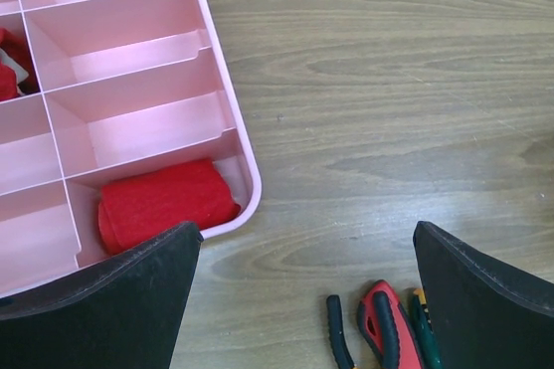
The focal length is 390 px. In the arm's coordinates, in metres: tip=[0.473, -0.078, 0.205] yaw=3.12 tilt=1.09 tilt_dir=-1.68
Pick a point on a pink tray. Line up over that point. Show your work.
Pink tray: at (111, 13)
Spot straight below the gripper: (279, 249)
Offset right in the image ≈ -0.131 m
Offset up in the image ≈ 0.170 m
Image right, in the arm's axes = (cos(yaw), sin(yaw)) = (cos(3.12), sin(3.12)) = (-1.000, 0.022)
Image up, in the arm's axes = (-sin(yaw), cos(yaw)) = (-0.022, -1.000)
Move = offset right · image right + offset up · image up = -0.131 · (-1.000, 0.022) + 0.170 · (-0.022, -1.000) = (0.127, -0.173) m
New position = tip + move = (0.473, -0.078) + (0.127, -0.173) = (0.600, -0.251) m
Distance to move = √(0.127² + (-0.173)²) = 0.215 m
Already lined up (within 0.02 m)? 0.215 ≥ 0.02, so no
